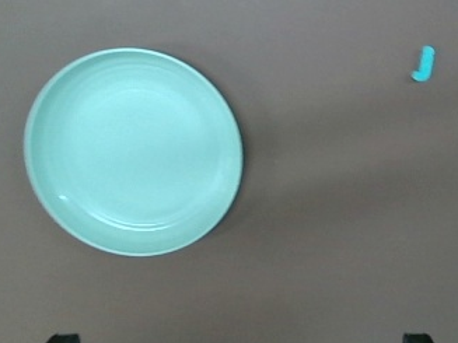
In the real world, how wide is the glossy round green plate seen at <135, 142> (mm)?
198 mm

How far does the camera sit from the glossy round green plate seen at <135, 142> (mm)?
517 mm

